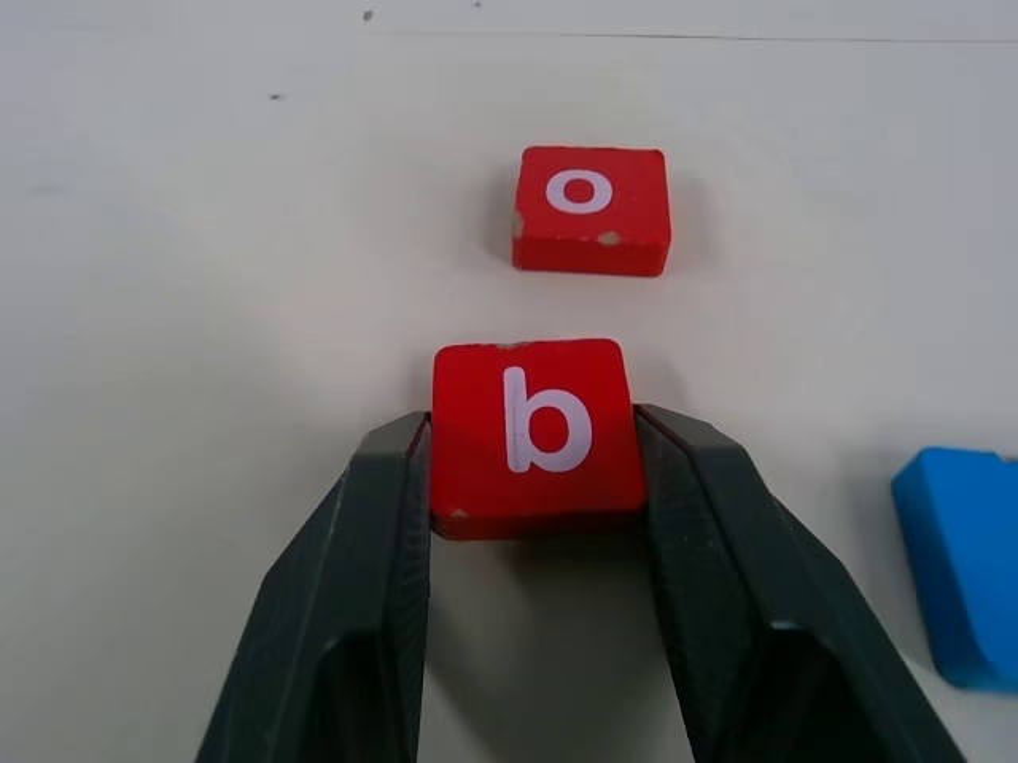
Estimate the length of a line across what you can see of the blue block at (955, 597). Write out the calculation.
Actual size ≈ 3.4 cm
Edges: (955, 449), (955, 685)
Size in pixels = 685 - 449 = 236 px
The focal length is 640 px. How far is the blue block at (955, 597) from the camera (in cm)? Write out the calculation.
Depth = focal length * actual size / size in pixels = 640 * 3.4 / 236 = 9.2 cm
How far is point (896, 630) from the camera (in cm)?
9.1
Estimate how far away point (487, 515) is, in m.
0.09
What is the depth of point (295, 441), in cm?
11.7
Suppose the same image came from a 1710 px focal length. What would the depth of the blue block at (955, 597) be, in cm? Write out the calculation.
Depth = focal length * actual size / size in pixels = 1710 * 3.4 / 236 = 24.6 cm
